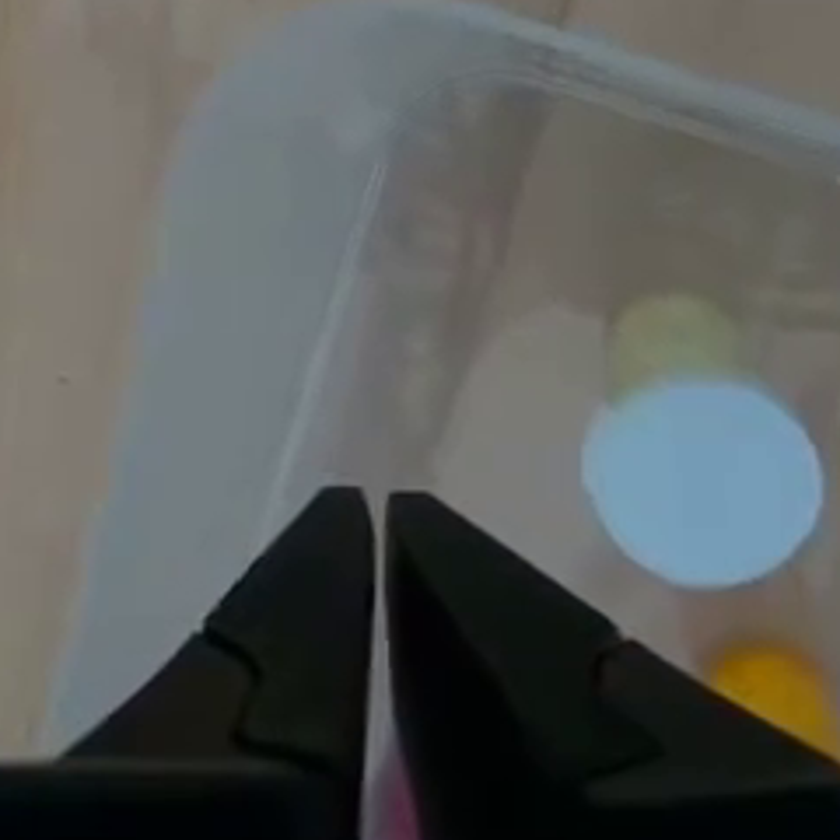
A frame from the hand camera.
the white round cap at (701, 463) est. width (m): 0.028
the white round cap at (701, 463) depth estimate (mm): 140
